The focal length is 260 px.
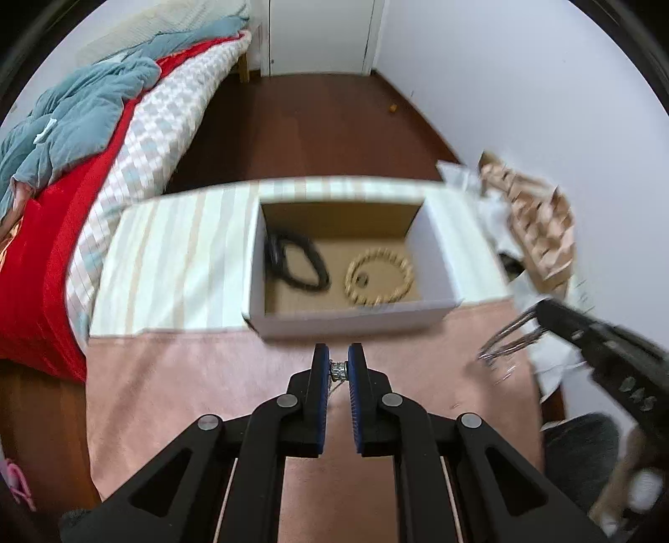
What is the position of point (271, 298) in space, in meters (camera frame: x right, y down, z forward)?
(-0.066, 0.015, 0.256)

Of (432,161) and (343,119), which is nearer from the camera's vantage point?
(432,161)

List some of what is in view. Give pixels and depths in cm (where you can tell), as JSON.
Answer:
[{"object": "black bracelet", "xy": [299, 265]}, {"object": "bed", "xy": [84, 167]}, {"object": "small silver pendant", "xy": [338, 371], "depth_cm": 12.4}, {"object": "wooden bead bracelet", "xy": [379, 276]}, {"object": "open white cardboard box", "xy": [356, 322], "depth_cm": 21.0}]

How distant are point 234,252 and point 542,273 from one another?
0.744 m

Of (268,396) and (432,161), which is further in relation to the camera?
(432,161)

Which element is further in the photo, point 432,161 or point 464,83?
point 432,161

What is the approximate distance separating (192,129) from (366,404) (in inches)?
25.59

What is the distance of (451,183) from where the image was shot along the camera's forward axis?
0.782 m

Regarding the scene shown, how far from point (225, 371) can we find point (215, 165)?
1.037 metres

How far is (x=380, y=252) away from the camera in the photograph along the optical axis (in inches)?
11.38

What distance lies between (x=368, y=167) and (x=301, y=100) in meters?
0.774

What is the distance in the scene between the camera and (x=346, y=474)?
18.8 centimetres

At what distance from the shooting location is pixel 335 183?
1.119 feet

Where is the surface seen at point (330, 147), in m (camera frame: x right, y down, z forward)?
(-0.027, -0.628, 1.065)

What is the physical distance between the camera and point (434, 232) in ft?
0.769

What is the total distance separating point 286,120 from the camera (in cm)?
116.0

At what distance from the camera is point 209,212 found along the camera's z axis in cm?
29.9

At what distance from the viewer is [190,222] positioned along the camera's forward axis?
0.290m
